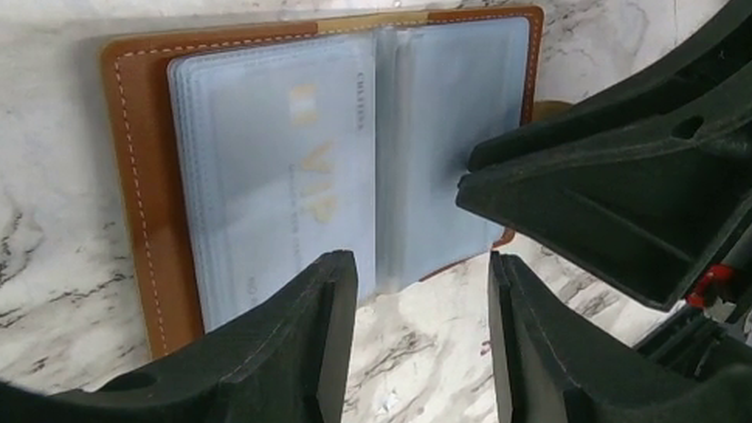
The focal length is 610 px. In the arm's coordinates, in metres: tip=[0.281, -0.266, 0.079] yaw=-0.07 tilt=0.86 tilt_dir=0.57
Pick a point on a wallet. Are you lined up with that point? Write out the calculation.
Wallet: pixel (279, 144)
Where the gripper would land if lowered straight down: (310, 203)
Offset right in the image ≈ -0.009 m
Offset up in the image ≈ 0.021 m
Image right, in the arm's axes = (cos(yaw), sin(yaw)) = (cos(-0.07), sin(-0.07)) = (0.998, -0.070)
Image up, in the arm's axes = (-sin(yaw), cos(yaw)) = (0.070, 0.998)
Move = offset right × image right + offset up × image up = -0.009 × (0.998, -0.070) + 0.021 × (0.070, 0.998) = (-0.008, 0.022) m
New position = tip + move = (0.281, -0.266) + (-0.008, 0.022) = (0.273, -0.244) m
Length of the move = √((-0.008)² + 0.022²) = 0.023 m
Lined up (within 0.02 m)? 0.023 ≥ 0.02, so no
